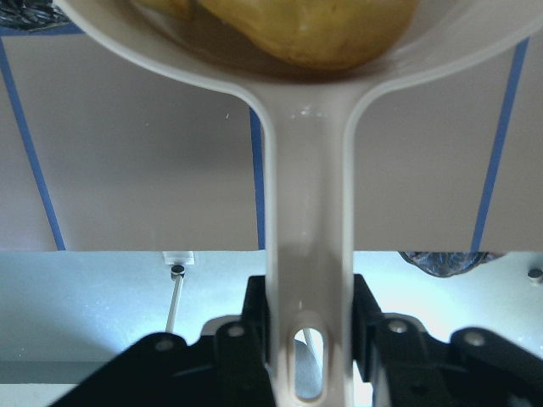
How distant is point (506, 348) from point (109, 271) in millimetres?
1504

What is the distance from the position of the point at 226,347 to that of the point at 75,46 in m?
0.36

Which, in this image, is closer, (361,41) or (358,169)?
(361,41)

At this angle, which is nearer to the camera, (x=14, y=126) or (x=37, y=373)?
(x=14, y=126)

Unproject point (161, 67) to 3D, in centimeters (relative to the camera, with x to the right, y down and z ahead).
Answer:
(-4.1, -4.8, 14.0)

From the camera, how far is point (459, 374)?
0.10 metres

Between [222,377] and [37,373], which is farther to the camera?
[37,373]

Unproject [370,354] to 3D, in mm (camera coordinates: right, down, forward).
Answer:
(27, 45, 118)

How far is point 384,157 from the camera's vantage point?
1.275 feet

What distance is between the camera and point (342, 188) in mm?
138

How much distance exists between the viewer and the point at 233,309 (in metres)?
1.46

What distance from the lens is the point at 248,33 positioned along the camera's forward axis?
162mm

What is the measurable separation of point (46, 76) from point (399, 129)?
33.8cm

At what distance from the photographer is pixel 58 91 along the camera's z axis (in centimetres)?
38.0

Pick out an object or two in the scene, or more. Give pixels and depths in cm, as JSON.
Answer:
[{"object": "beige dustpan", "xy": [310, 212], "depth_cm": 13.8}]

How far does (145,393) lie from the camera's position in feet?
0.29

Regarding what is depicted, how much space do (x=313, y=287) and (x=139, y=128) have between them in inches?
12.27

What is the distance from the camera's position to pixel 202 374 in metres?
0.10
